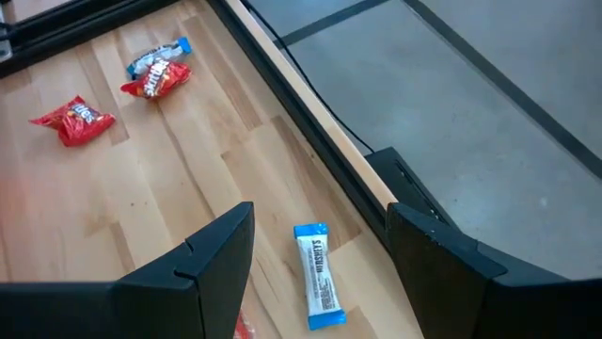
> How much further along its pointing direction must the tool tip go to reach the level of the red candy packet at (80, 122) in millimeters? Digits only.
268
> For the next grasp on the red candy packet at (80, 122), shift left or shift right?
left
